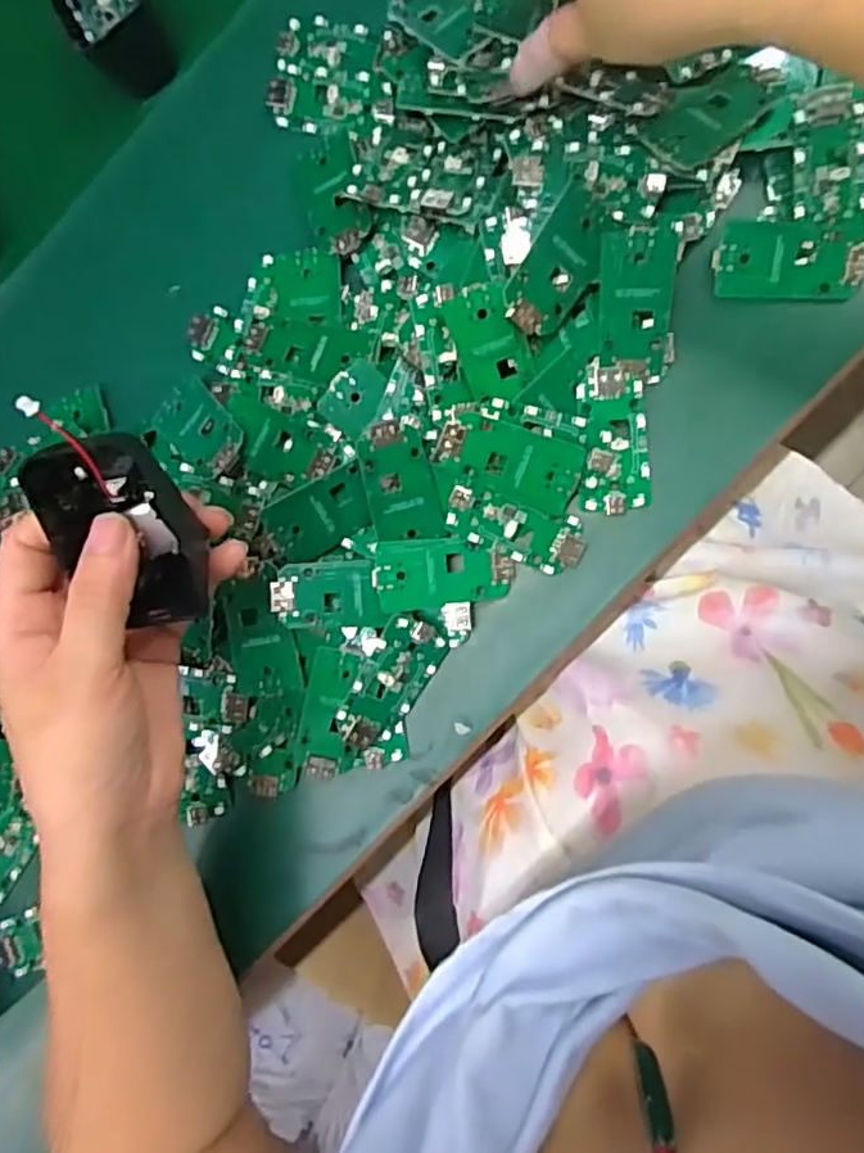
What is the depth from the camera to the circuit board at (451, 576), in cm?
34.4
